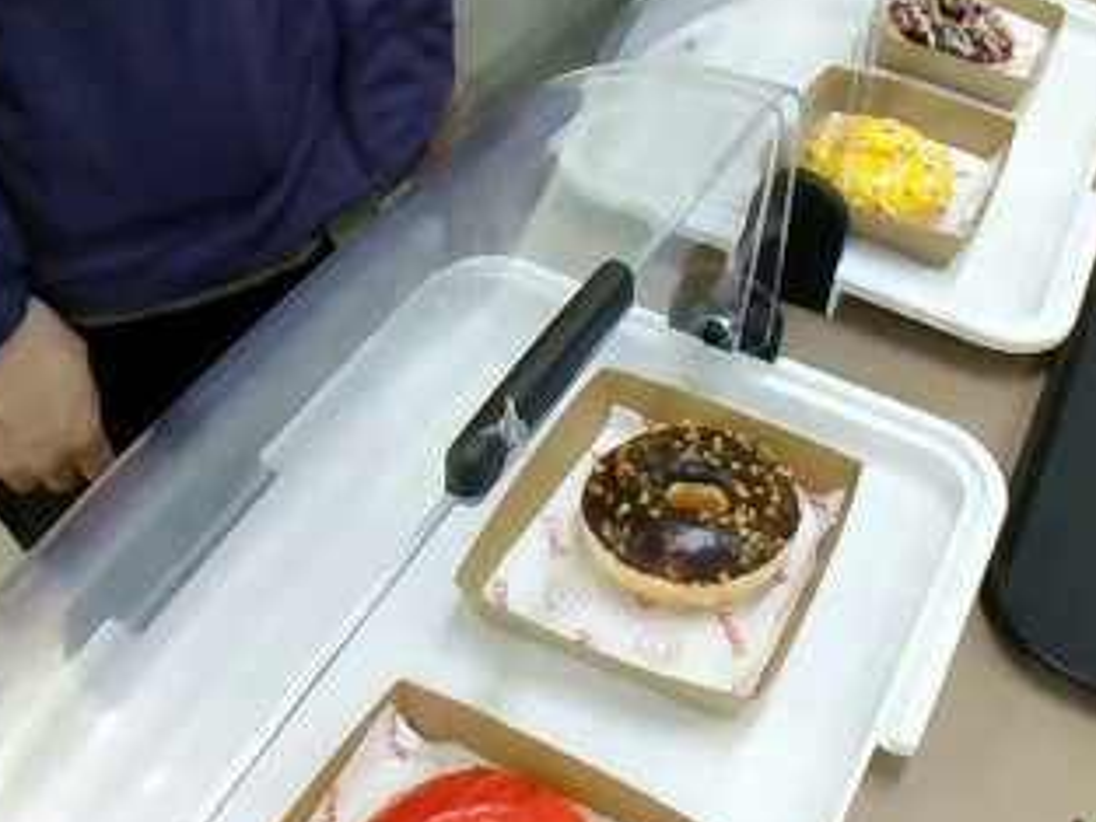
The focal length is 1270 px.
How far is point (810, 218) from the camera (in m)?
0.63
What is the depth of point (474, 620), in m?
0.52
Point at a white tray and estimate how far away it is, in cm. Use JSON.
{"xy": [1013, 292], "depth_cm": 69.2}
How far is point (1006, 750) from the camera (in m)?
0.50
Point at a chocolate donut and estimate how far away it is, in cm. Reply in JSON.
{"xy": [684, 508], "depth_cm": 53.5}
